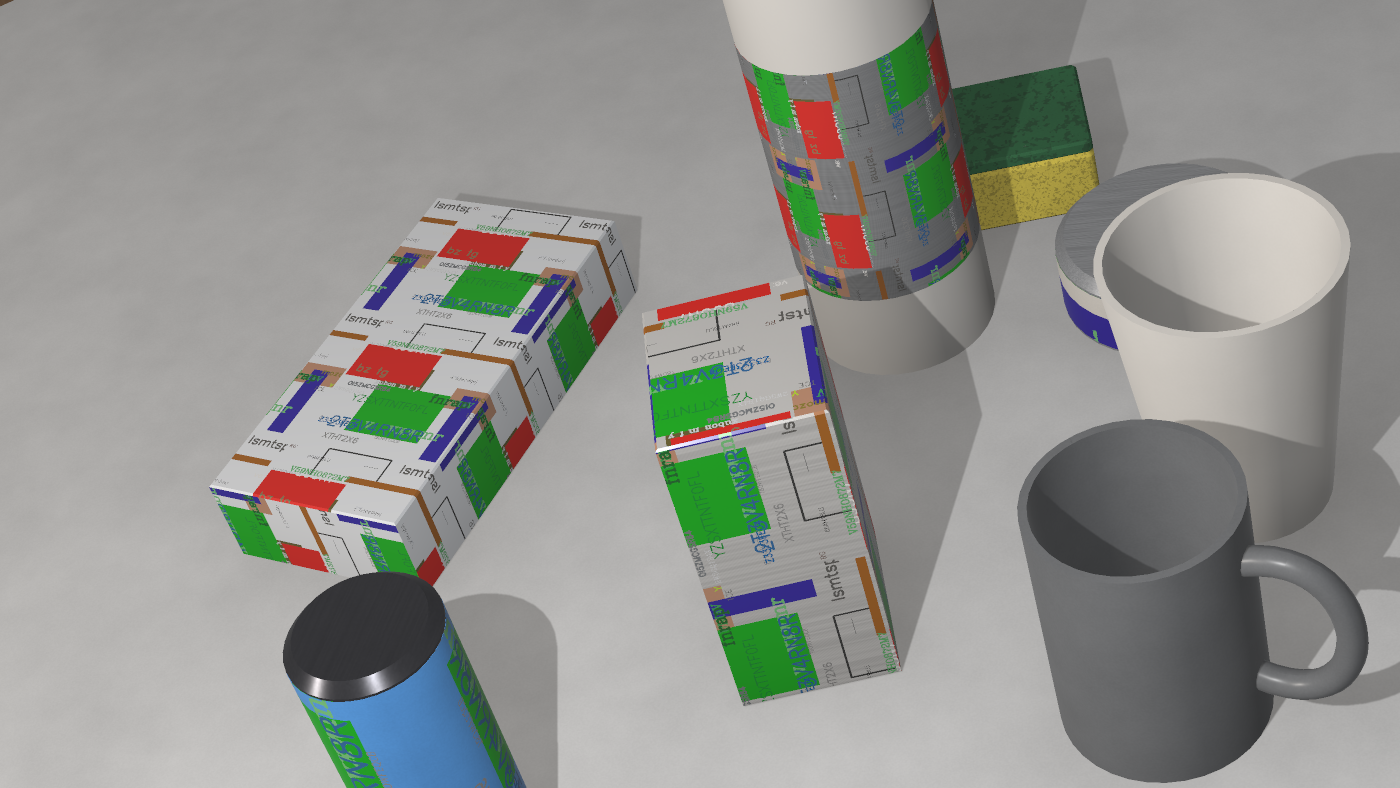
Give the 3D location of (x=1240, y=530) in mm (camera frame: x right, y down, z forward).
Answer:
(167, 42, 771)

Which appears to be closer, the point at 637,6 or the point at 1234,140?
the point at 1234,140

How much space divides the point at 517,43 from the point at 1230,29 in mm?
356

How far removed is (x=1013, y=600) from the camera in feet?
2.955

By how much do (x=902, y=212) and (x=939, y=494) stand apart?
108 millimetres

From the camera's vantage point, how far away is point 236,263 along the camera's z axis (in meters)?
1.170

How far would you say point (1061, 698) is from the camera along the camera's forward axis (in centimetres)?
83.3

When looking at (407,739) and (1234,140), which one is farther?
(1234,140)

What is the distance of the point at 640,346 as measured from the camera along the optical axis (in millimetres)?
1055

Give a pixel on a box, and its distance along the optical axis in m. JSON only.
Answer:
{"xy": [427, 392], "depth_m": 1.002}

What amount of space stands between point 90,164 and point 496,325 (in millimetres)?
342

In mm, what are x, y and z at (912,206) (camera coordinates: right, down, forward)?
(81, -72, 951)

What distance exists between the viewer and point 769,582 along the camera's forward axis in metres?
0.853

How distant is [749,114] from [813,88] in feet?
0.819

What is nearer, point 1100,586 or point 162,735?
point 1100,586

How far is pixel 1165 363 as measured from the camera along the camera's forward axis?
0.832 m

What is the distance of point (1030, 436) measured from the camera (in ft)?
3.150

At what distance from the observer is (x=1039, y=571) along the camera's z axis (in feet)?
2.579
